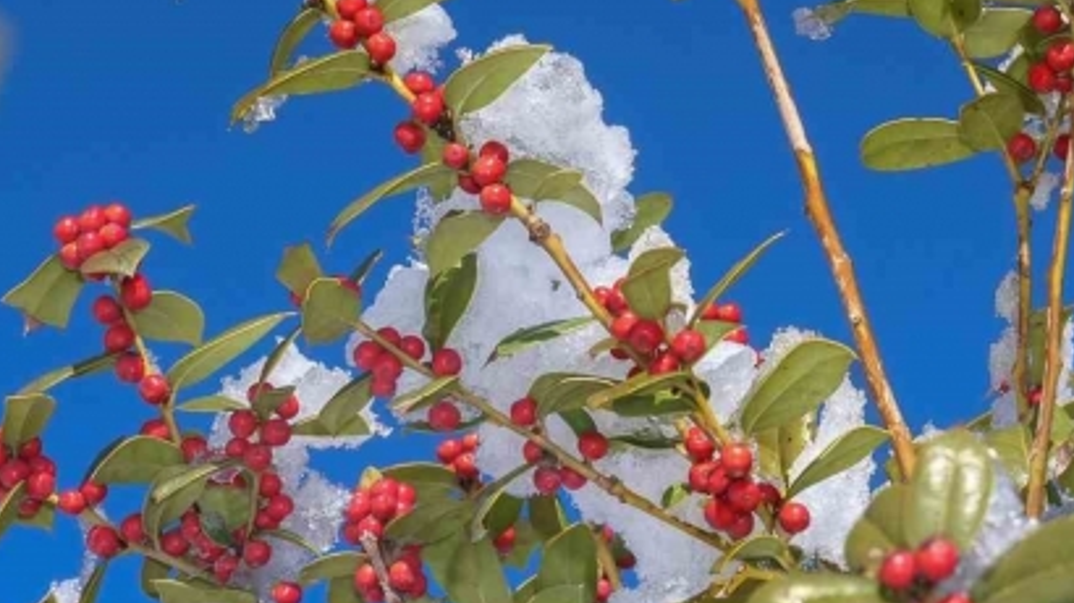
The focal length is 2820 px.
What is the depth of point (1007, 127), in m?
1.189
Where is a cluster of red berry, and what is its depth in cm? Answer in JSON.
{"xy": [737, 488], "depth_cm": 108.8}
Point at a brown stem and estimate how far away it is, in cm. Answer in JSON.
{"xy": [821, 218], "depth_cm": 117.8}
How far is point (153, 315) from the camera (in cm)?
120.8
